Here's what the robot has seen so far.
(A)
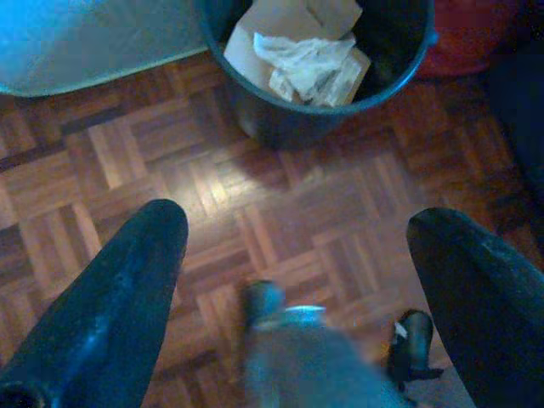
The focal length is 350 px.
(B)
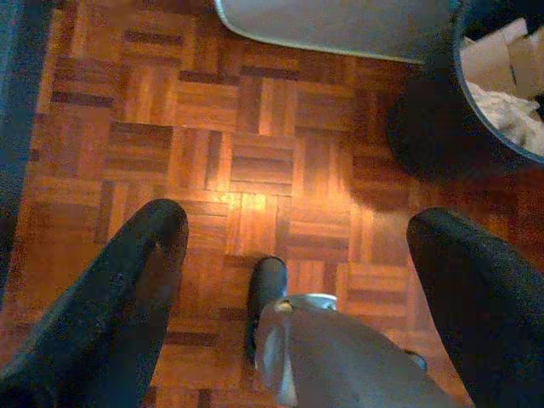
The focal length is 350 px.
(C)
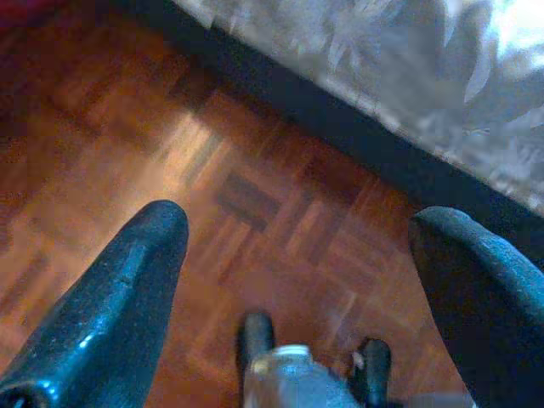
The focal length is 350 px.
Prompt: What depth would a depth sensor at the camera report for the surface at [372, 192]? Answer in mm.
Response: 709

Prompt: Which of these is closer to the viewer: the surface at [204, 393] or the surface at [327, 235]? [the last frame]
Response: surface at [204, 393]

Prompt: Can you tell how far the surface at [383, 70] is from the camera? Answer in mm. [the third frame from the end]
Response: 448

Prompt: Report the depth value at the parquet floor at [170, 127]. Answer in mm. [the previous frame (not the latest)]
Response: 641

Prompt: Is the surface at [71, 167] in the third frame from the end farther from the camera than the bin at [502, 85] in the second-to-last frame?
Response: Yes.

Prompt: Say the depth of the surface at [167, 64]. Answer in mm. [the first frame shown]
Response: 621

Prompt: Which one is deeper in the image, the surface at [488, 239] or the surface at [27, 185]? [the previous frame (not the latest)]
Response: surface at [27, 185]

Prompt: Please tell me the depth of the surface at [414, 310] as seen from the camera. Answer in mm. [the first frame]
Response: 624

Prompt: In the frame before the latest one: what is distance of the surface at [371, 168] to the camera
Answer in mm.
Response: 674

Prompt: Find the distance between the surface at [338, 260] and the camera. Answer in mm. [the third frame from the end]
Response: 626

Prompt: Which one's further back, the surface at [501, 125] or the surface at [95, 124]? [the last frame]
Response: surface at [95, 124]

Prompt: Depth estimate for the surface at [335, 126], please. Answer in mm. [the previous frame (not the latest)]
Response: 676

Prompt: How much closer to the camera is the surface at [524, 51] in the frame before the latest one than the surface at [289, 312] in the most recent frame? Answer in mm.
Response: 187

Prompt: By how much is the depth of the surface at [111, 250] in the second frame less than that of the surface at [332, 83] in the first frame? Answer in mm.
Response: 393

